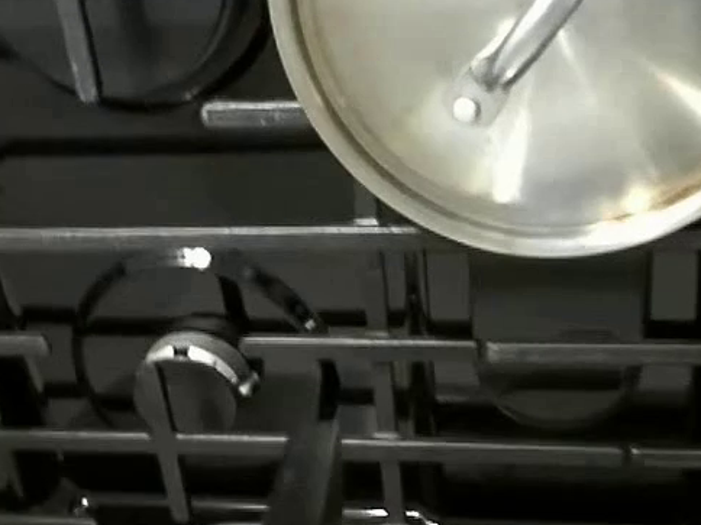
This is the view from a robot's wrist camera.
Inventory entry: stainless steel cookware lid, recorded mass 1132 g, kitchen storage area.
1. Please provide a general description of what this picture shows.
The picture shows a view of a dark stovetop with metal grates and burners, with a shiny, round metal lid in the upper right.
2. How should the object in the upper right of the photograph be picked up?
It should be grasped firmly by its handle and lifted, with care taken in case it is hot.
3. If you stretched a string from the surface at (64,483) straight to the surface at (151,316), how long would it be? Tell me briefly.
Somewhere around 107mm.
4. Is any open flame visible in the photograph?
No, there is no open flame visible.
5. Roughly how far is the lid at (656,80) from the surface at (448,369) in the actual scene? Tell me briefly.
Somewhere around 151mm.
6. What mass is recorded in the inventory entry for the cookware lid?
The recorded mass is 1132 g.
